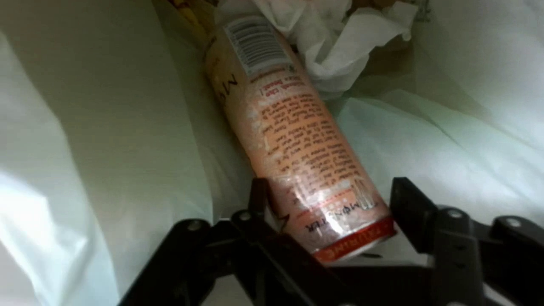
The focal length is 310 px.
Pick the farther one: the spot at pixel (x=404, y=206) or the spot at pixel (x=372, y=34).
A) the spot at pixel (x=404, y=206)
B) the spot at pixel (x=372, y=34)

B

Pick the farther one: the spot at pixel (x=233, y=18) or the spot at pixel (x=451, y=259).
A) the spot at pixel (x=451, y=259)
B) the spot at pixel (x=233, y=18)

B

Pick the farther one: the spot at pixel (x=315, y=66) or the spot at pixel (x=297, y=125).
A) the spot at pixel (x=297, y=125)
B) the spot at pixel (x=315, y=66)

B

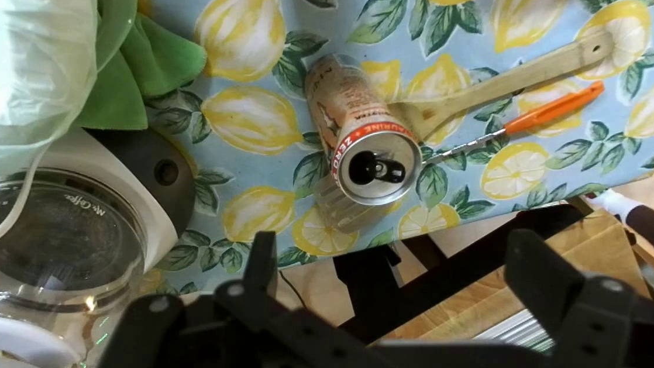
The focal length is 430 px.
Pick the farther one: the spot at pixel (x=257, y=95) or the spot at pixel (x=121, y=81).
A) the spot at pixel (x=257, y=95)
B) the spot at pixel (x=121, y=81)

A

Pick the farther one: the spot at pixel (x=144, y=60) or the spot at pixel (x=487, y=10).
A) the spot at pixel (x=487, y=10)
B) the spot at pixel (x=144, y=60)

A

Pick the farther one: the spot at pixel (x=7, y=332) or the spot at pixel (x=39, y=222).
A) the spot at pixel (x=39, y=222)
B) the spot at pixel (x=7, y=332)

A

